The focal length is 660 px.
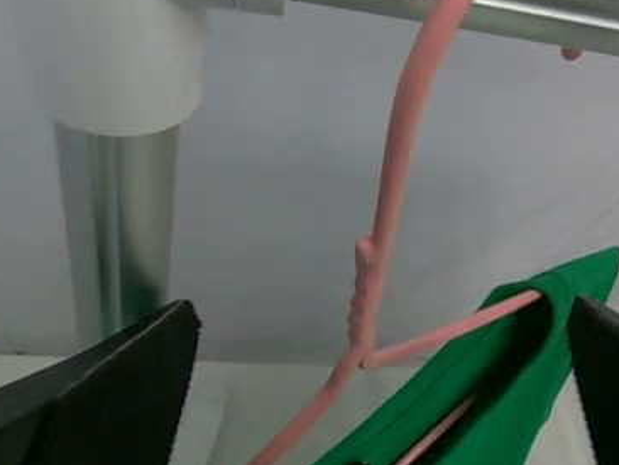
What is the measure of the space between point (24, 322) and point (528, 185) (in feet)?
1.377

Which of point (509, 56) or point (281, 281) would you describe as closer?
point (509, 56)

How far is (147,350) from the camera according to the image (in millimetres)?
123

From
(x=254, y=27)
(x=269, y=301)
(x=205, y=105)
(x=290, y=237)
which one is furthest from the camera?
(x=269, y=301)

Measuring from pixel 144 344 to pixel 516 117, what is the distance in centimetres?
35.1

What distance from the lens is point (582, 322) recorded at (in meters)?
0.136

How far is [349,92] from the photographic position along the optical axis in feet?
1.319

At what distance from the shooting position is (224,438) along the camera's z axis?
567 millimetres

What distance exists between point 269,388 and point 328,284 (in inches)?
4.84

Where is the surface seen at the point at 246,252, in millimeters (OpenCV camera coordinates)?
(-47, 16, 514)

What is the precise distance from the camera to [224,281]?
53.9 cm

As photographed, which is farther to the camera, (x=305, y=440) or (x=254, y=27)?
(x=305, y=440)

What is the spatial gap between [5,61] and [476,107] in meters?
0.275

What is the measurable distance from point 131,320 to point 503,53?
31.2 centimetres

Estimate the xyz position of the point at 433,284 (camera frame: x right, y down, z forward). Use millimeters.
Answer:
(106, 44, 551)

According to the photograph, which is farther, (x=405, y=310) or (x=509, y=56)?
(x=405, y=310)

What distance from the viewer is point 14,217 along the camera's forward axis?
482 mm

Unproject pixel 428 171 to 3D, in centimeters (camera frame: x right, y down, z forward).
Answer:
(8.3, -4.2, 45.3)

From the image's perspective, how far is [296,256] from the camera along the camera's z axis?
0.518 m

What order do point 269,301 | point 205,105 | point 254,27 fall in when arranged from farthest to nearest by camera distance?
point 269,301 → point 205,105 → point 254,27

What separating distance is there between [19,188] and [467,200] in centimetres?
30.8

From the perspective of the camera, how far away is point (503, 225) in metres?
0.498

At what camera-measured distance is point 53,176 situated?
0.455 metres
